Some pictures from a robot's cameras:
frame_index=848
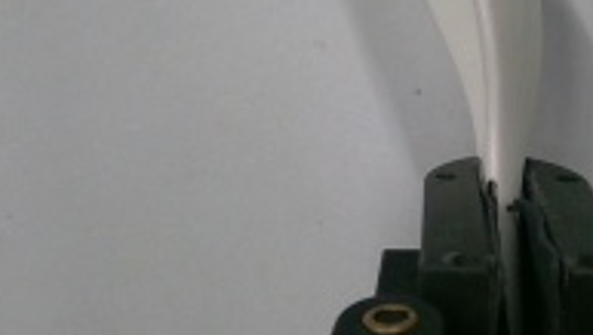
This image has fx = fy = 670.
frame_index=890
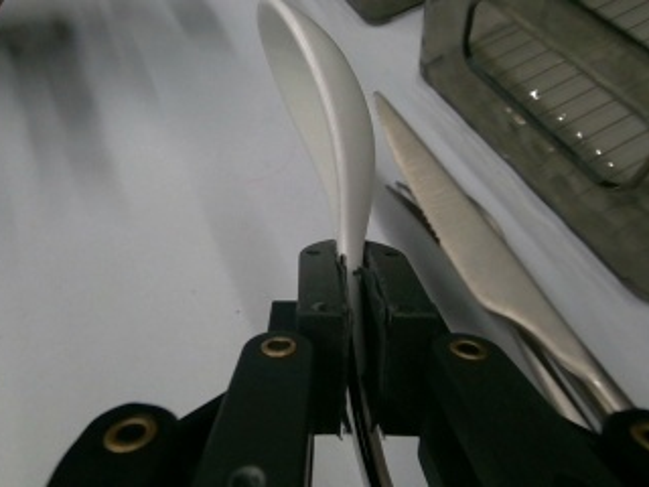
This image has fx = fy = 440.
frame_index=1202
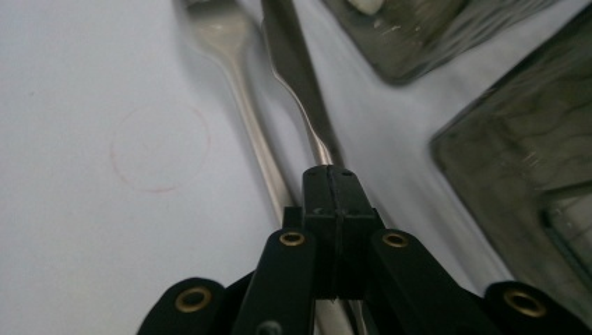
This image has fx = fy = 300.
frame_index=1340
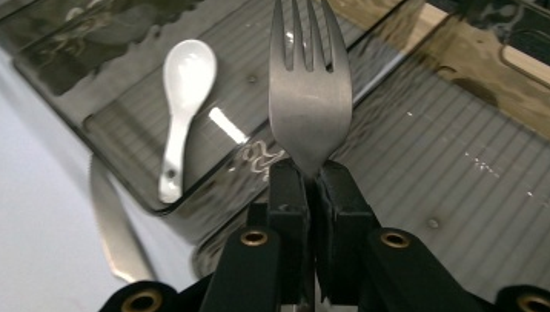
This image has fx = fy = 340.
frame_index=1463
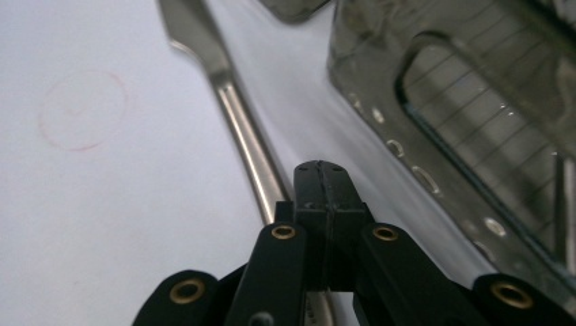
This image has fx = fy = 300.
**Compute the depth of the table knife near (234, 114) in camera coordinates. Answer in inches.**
4.8 in

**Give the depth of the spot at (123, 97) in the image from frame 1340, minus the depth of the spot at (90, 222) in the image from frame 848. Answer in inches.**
6.0 in

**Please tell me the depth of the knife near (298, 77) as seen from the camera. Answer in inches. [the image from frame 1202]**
5.1 in

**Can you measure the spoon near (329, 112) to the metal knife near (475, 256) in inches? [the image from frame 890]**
3.1 in

